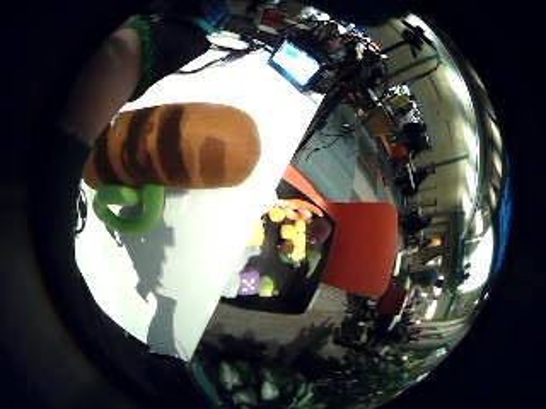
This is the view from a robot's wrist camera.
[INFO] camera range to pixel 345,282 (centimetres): 37.0
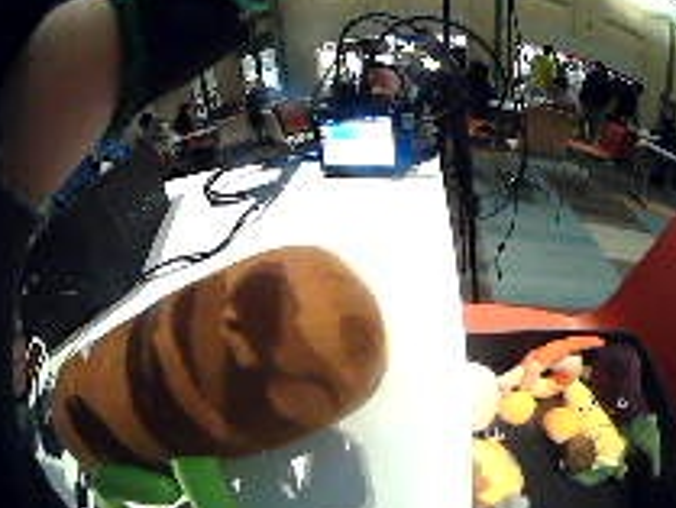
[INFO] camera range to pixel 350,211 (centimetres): 27.5
